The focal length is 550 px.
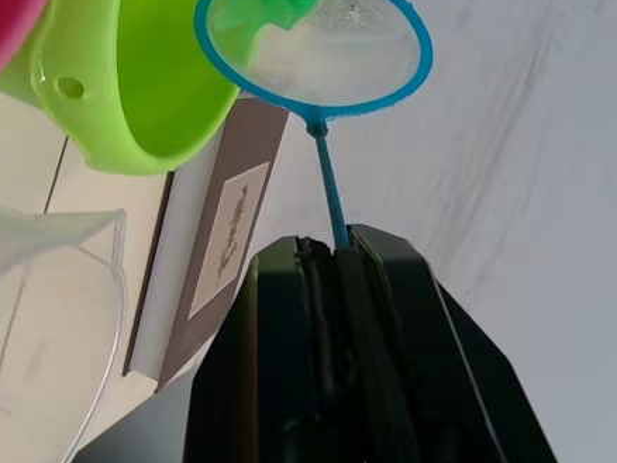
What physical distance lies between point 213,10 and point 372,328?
135mm

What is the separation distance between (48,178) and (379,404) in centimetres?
25.1

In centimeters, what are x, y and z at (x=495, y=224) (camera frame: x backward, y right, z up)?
(-65.8, 21.9, 0.8)

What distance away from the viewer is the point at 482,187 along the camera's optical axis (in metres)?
0.657

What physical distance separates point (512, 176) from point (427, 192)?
96 mm

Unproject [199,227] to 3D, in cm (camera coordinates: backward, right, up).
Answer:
(-45.5, -9.1, 0.3)

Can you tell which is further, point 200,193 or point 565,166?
point 565,166

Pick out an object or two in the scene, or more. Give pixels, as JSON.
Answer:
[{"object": "net", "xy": [319, 33]}]

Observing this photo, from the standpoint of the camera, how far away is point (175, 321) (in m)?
0.488

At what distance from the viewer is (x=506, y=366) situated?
0.209ft

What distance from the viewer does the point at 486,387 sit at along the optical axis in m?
0.061

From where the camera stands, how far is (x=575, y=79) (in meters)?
0.618

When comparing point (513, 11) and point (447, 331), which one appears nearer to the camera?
point (447, 331)

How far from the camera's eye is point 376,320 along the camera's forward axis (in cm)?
6.7

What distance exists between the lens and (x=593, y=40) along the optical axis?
0.609 meters

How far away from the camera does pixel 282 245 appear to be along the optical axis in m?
0.082

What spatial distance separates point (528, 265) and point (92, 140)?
60.2 cm

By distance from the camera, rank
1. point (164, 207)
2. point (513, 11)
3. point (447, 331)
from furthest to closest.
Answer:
point (513, 11) → point (164, 207) → point (447, 331)
